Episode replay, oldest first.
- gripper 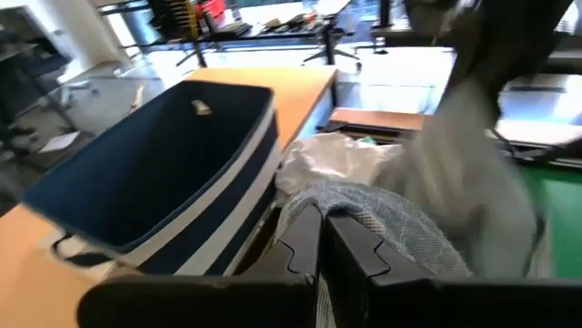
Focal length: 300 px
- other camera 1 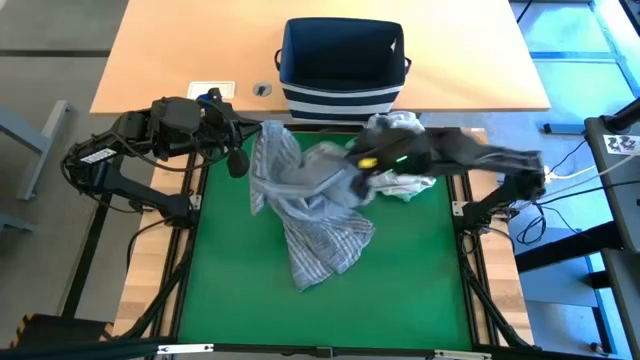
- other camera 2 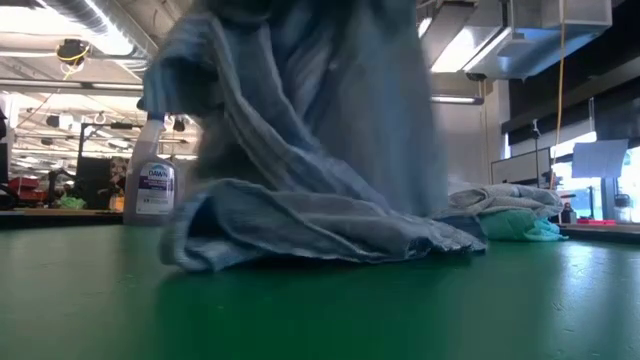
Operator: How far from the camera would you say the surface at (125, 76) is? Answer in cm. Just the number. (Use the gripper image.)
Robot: 360
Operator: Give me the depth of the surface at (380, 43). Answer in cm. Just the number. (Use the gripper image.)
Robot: 104
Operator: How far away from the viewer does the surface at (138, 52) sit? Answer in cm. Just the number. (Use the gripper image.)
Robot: 376
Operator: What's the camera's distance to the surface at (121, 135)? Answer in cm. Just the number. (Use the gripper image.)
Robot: 57
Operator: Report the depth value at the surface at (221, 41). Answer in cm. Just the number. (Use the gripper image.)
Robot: 210
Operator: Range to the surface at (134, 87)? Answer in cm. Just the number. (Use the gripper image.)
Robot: 331
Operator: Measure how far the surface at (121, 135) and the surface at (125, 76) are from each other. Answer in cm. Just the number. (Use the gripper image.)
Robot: 365
